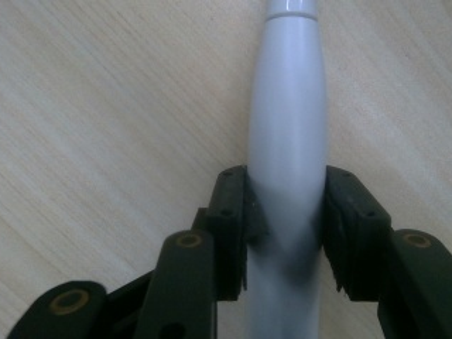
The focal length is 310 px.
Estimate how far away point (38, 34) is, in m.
0.111
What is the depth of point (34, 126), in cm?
11.6
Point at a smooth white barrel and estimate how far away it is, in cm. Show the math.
Location: (288, 141)
Endpoints: (247, 169), (325, 169)
Size in pixels = 325 - 247 = 78 px
Physical size ≈ 2.2 cm
Depth = focal length * physical size / size in pixels = 310 * 2.2 / 78 = 8.7 cm
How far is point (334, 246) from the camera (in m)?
0.083
